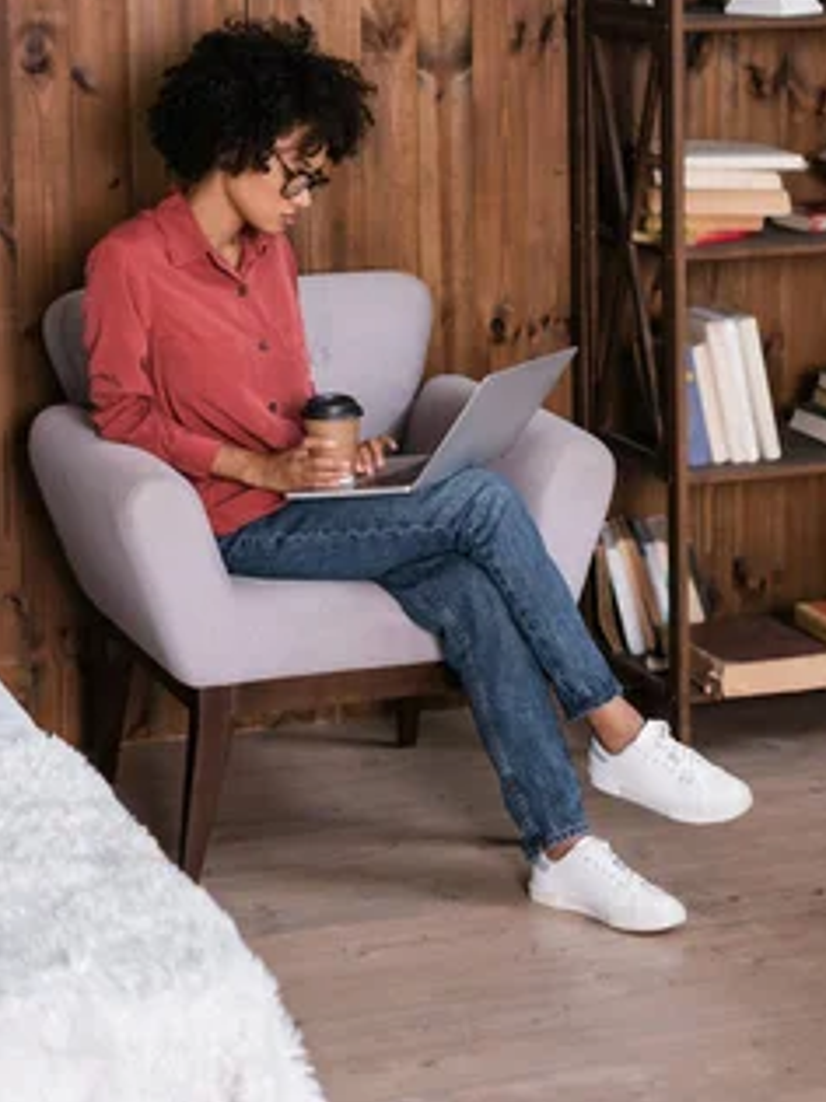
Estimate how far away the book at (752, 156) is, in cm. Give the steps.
Opposite edges: (684, 154), (806, 160)
Physical span ≈ 19.9 cm
Span in the image = √((806 − 684)² + (160 − 154)²) = 122 px
Focal length ≈ 2710 px
Depth = focal length × physical span / span in the image = 2710 × 19.9 / 122 = 442.0 cm
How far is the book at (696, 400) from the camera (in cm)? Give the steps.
Opposite edges: (689, 349), (702, 467)
Physical span ≈ 19.6 cm
Span in the image = √((702 − 689)² + (467 − 349)²) = 119 px
Depth = focal length × physical span / span in the image = 2710 × 19.6 / 119 = 446.4 cm
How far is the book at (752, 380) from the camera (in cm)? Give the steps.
Opposite edges: (742, 315), (772, 462)
Physical span ≈ 24.7 cm
Span in the image = √((772 − 742)² + (462 − 315)²) = 150 px
Depth = focal length × physical span / span in the image = 2710 × 24.7 / 150 = 446.2 cm
